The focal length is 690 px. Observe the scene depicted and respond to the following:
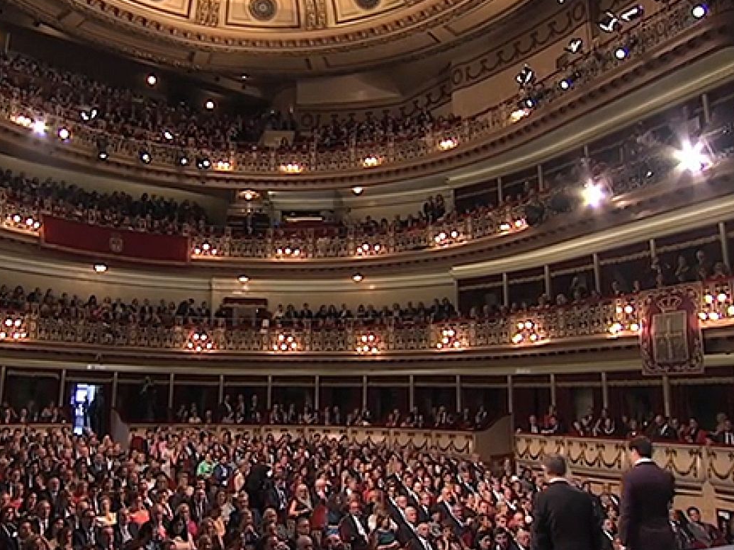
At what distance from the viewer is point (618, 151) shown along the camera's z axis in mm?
16266

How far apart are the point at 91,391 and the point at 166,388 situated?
84.1 inches

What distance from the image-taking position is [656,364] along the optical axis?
41.8 ft

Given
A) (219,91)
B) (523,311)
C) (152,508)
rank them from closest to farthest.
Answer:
1. (152,508)
2. (523,311)
3. (219,91)

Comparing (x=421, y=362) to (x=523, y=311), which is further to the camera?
(x=421, y=362)

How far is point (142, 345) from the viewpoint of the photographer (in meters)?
18.1

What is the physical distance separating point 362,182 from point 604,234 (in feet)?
24.2

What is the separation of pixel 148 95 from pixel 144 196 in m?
3.99

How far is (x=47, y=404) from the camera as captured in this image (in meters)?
18.1

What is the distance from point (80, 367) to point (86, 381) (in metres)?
0.55

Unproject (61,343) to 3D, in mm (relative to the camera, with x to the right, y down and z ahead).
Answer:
(-7616, 1713, 16708)

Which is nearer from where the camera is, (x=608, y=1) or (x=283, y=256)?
(x=608, y=1)

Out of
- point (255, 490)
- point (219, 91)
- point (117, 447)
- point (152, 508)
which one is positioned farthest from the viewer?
point (219, 91)

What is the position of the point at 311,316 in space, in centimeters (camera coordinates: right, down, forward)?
(-174, 128, 2132)

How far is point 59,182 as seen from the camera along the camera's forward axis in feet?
65.1

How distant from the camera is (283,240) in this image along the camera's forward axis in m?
20.4

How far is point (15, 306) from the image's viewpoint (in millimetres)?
16186

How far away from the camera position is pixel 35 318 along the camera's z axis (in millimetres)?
16261

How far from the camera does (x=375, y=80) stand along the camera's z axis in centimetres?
2314

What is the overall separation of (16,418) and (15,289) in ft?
12.2

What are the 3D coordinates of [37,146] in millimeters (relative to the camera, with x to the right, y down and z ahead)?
(-8571, -3359, 17292)

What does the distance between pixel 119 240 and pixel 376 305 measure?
27.1 ft

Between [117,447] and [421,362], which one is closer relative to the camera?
[117,447]
